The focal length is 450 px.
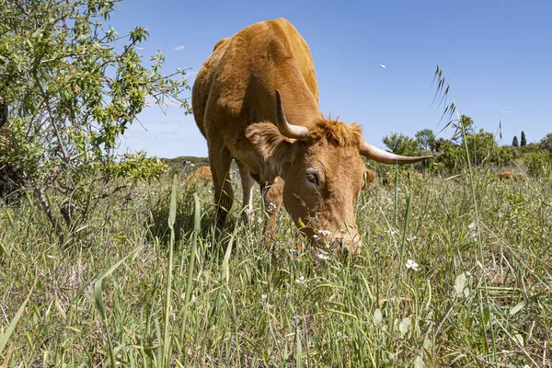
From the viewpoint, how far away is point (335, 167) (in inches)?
146

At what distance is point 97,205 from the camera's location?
3.90 metres

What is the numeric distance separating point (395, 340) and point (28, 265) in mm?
2024

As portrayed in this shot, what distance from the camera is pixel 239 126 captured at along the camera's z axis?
5.03 meters

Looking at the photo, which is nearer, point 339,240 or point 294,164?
point 339,240

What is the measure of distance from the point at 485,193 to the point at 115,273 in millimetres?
3199

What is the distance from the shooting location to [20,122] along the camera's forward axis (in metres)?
3.69

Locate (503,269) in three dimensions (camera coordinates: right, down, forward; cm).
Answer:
(152, 57, 302)

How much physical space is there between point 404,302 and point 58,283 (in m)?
1.98

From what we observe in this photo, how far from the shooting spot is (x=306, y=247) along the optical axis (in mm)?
3533

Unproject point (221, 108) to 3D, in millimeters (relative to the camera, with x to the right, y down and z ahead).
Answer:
(-622, -862, 5133)

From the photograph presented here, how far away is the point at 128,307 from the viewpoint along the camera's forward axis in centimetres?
213

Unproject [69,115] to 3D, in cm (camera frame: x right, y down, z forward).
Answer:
(-178, -59, 391)

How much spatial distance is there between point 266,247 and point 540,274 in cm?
171

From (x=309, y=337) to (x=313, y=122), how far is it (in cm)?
235

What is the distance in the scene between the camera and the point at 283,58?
4973 mm

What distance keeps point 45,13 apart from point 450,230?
365 centimetres

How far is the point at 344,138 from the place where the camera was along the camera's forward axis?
393cm

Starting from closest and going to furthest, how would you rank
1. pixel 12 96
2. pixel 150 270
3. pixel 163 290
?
pixel 163 290, pixel 150 270, pixel 12 96

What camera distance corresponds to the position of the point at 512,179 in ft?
18.9

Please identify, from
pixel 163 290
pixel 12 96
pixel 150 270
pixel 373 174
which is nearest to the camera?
pixel 163 290

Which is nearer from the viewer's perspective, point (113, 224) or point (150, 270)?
point (150, 270)
